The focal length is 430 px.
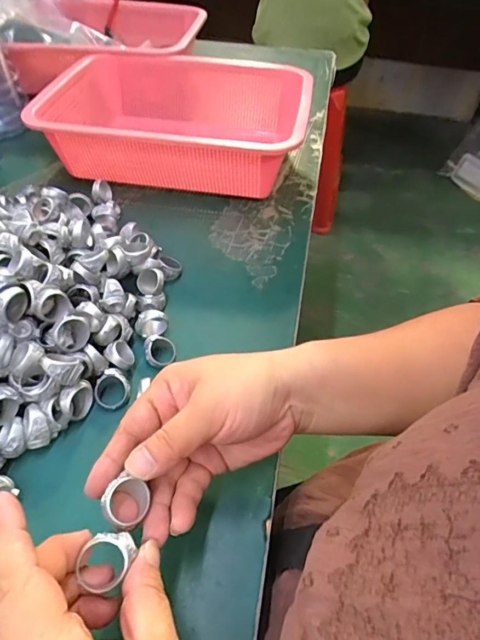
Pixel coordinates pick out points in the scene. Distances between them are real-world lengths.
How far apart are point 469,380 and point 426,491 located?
133mm

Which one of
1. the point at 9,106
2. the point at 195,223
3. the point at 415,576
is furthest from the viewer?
the point at 9,106

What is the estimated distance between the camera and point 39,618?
0.157 metres

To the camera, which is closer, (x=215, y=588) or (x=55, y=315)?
(x=215, y=588)

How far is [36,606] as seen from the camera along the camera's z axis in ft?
0.521

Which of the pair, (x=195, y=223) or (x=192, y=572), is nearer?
(x=192, y=572)

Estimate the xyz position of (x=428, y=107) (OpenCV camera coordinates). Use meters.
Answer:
(0.977, -1.099, 2.242)

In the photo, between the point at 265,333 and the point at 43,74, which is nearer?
the point at 265,333

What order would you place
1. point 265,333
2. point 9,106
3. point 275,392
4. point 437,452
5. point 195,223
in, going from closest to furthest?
point 437,452
point 275,392
point 265,333
point 195,223
point 9,106

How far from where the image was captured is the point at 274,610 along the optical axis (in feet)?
0.906

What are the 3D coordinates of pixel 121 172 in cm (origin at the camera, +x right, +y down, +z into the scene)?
(-13.4, -16.6, 49.0)

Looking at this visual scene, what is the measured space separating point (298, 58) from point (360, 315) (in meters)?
0.815

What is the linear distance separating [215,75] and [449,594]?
0.586 meters

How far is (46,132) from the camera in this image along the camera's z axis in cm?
45.4

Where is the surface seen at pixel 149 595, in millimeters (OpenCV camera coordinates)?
(-41, 126, 197)

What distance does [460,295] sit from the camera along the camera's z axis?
1.475m

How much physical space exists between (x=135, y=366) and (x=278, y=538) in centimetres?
17.1

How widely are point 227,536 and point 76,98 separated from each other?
0.513 metres

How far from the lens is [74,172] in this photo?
1.634 feet

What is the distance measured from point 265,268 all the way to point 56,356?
211 millimetres

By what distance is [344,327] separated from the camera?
54.39 inches

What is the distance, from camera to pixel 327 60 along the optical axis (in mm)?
725

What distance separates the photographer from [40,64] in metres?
0.579
